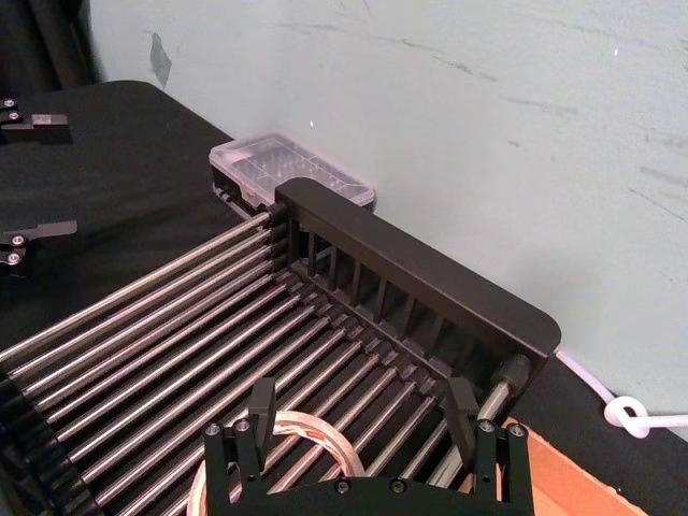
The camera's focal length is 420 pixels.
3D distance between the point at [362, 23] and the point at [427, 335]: 24.9 centimetres
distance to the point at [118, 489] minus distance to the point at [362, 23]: -10.8 centimetres
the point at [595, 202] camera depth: 26.2 centimetres
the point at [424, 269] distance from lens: 26.5 centimetres
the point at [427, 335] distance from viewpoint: 29.5 centimetres
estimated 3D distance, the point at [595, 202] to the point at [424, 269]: 11.4 centimetres
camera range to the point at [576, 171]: 26.2 centimetres
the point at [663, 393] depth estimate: 28.2 centimetres
